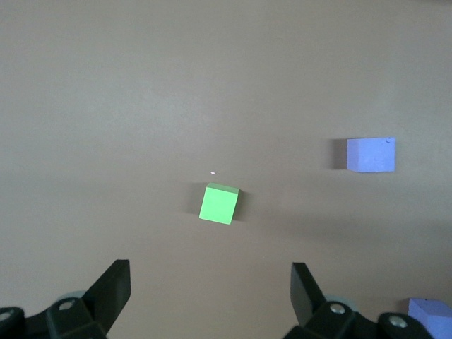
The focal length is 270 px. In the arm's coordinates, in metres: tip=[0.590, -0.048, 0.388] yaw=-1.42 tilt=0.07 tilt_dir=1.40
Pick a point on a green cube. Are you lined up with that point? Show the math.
Green cube: pixel (220, 197)
Going straight down, the gripper lands at: (234, 194)
Offset right in the image ≈ -0.025 m
Offset up in the image ≈ -0.005 m
Image right, in the arm's axes = (cos(yaw), sin(yaw)) = (cos(-1.42), sin(-1.42)) = (0.150, -0.989)
Image up, in the arm's axes = (-sin(yaw), cos(yaw)) = (0.989, 0.150)
Move = offset right * image right + offset up * image up = -0.025 * (0.150, -0.989) + (-0.005) * (0.989, 0.150) = (-0.009, 0.024) m
Target = tip + move = (0.590, -0.048) + (-0.009, 0.024) = (0.581, -0.024) m
Distance to move = sqrt((-0.009)^2 + 0.024^2) = 0.026 m
Lined up (within 0.02 m)? 0.026 >= 0.02, so no
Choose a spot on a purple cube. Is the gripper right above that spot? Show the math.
Purple cube: pixel (372, 155)
Going straight down, the gripper lands at: (234, 194)
Offset right in the image ≈ 0.243 m
Offset up in the image ≈ 0.066 m
Image right, in the arm's axes = (cos(yaw), sin(yaw)) = (cos(-1.42), sin(-1.42)) = (0.150, -0.989)
Image up, in the arm's axes = (-sin(yaw), cos(yaw)) = (0.989, 0.150)
Move = offset right * image right + offset up * image up = 0.243 * (0.150, -0.989) + 0.066 * (0.989, 0.150) = (0.102, -0.230) m
Target = tip + move = (0.590, -0.048) + (0.102, -0.230) = (0.692, -0.278) m
Distance to move = sqrt(0.102^2 + (-0.230)^2) = 0.252 m
Lined up (within 0.02 m)? 0.252 >= 0.02, so no
